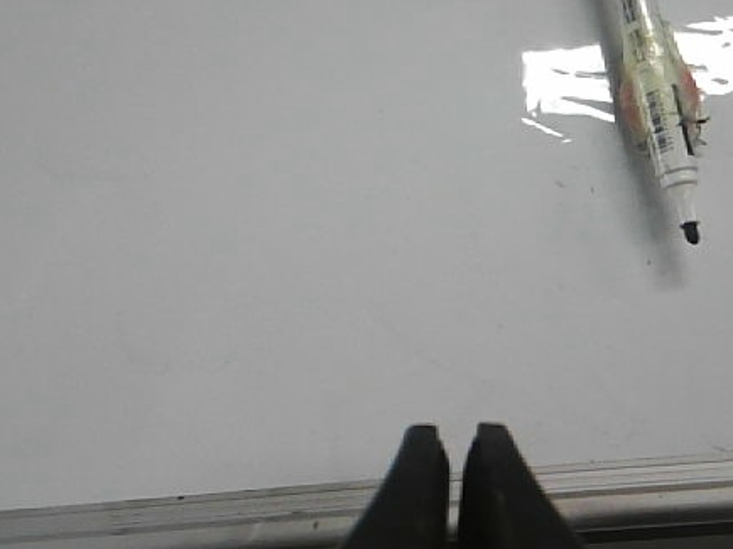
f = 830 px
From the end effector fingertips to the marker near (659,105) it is 21.5cm.
